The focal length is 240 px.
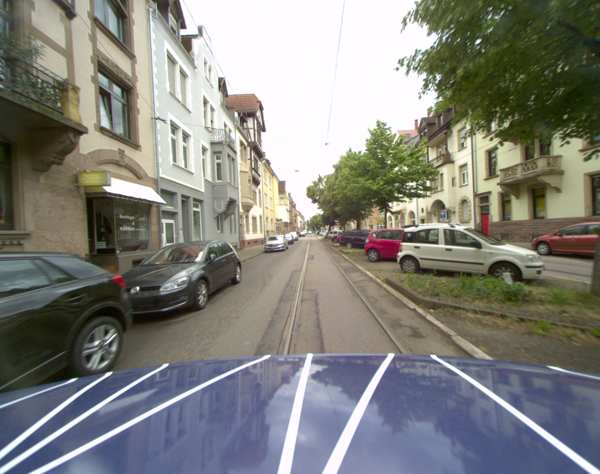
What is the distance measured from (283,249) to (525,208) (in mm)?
18247

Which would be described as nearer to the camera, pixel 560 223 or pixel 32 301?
pixel 32 301

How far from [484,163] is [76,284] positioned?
26295 mm

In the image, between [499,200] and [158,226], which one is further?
[499,200]

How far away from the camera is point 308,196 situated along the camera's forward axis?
39.5m

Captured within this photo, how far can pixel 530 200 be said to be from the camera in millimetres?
15930

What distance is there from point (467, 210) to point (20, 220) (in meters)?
28.9

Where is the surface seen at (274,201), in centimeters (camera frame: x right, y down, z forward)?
(-450, -642, 4385)

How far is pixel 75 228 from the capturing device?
6.95m

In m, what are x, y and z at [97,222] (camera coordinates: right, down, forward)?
(-8.18, -0.59, 10.15)

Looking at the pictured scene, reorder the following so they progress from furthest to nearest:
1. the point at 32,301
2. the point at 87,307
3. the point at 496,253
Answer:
the point at 496,253, the point at 87,307, the point at 32,301

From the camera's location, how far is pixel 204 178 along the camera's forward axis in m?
16.3

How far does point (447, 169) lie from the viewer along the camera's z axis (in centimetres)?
2445

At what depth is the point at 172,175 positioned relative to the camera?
12129 mm

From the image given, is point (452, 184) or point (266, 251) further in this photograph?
point (452, 184)

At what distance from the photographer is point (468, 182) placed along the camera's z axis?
22261 millimetres

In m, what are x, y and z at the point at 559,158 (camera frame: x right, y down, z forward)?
(15.65, -4.70, 13.70)

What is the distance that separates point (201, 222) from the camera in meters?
15.5

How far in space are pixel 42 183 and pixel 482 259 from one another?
435 inches

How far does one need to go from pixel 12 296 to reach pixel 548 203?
22.5 m

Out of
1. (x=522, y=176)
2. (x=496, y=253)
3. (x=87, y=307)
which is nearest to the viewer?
(x=87, y=307)

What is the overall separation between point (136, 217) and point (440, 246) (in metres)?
11.4

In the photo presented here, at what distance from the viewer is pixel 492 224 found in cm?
1945
